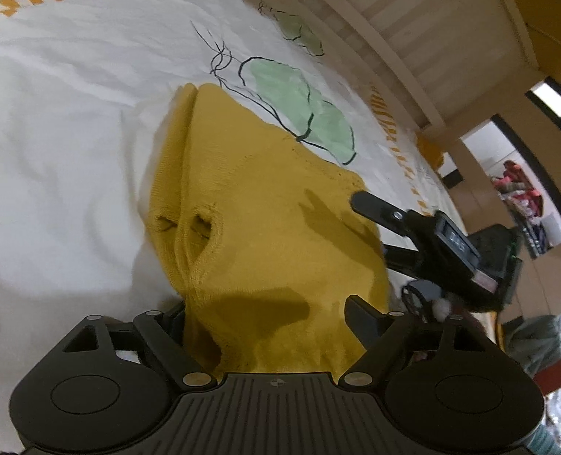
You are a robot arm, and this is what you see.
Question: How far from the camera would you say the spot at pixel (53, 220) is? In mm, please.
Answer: Approx. 91 millimetres

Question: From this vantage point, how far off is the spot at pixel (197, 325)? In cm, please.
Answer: Approx. 11.0 centimetres

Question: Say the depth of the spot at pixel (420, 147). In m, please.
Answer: Approx. 1.099 metres

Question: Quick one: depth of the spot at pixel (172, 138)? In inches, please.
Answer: Approx. 6.2 inches

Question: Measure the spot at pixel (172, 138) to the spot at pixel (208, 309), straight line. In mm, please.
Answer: Approx. 110 millimetres

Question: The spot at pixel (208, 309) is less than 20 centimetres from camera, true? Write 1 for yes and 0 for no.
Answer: 1

